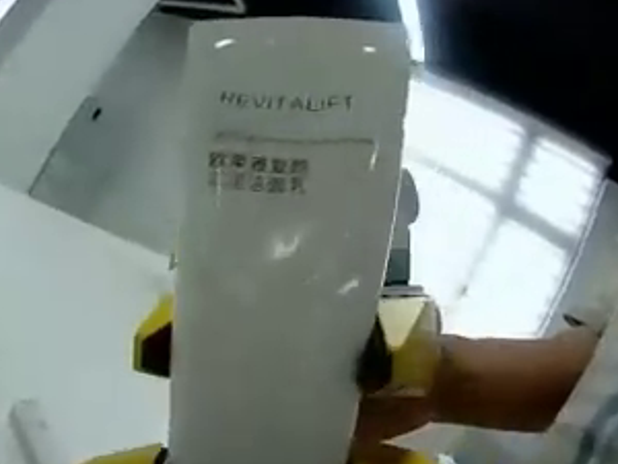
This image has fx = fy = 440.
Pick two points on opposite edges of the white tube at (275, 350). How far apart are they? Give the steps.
Physical size ≈ 3.6 cm
Edges: (175, 342), (356, 357)
Size in the image = √((356 - 175)² + (357 - 342)²) = 182 px
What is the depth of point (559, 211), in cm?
224.1
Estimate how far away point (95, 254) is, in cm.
110.4
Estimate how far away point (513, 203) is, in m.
2.36
